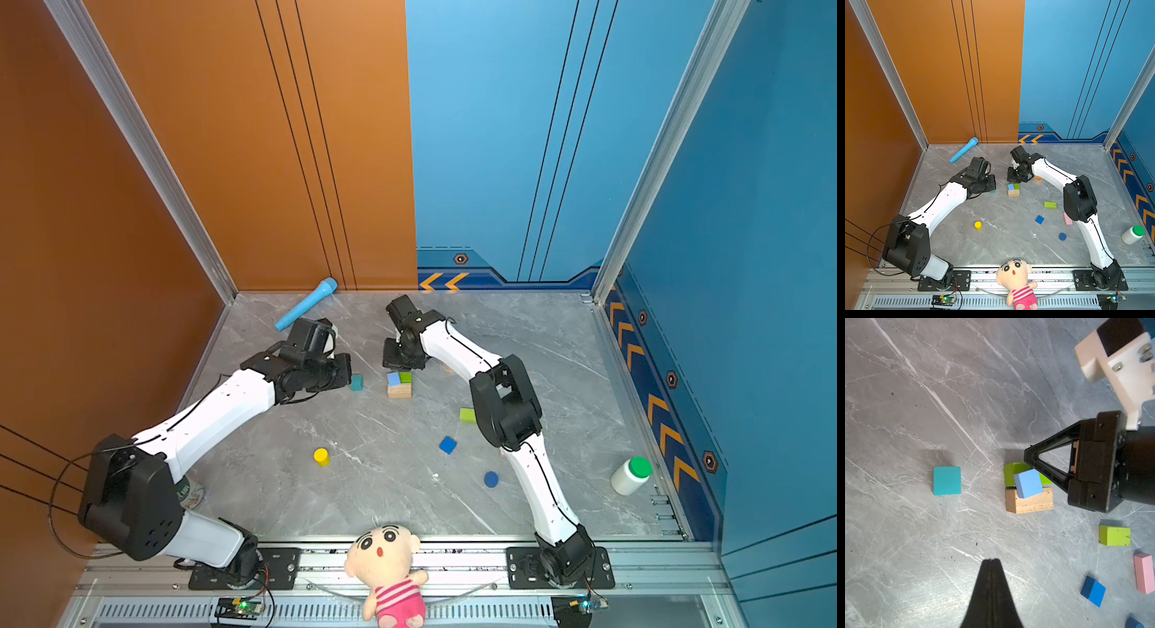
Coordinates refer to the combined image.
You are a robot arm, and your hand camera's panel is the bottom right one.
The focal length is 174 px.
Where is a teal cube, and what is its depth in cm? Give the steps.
Pixel: (946, 481)
Edges: (933, 481), (961, 480)
Size in the image = √((961 − 933)² + (481 − 480)²) = 28 px
True size ≈ 3.0 cm
Depth = focal length × true size ÷ size in the image = 174 × 3.0 ÷ 28 = 18.6 cm
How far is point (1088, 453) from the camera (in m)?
0.13
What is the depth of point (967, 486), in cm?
23.3
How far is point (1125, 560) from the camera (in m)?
0.33
